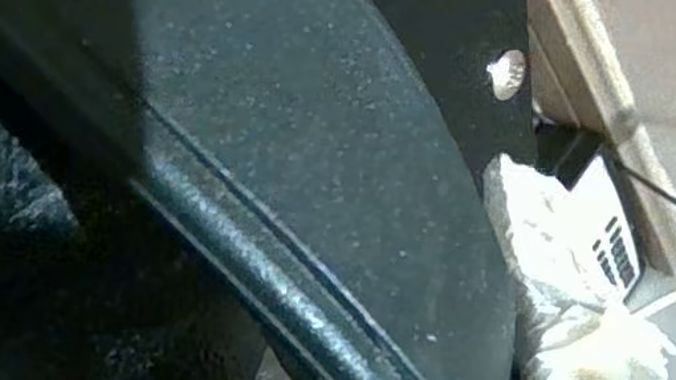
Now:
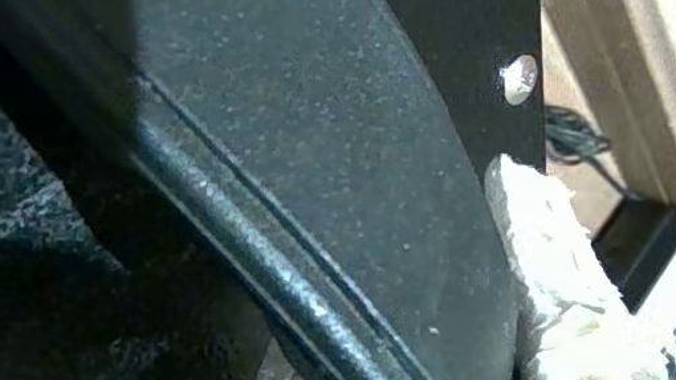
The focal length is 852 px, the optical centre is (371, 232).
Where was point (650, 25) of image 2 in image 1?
out of view
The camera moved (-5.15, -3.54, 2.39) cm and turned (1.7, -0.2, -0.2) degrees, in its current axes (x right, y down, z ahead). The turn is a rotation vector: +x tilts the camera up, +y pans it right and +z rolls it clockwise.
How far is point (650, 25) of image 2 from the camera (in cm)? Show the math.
In image 1: out of view, so can't triangulate
Estimated depth ≈ 43.4 cm
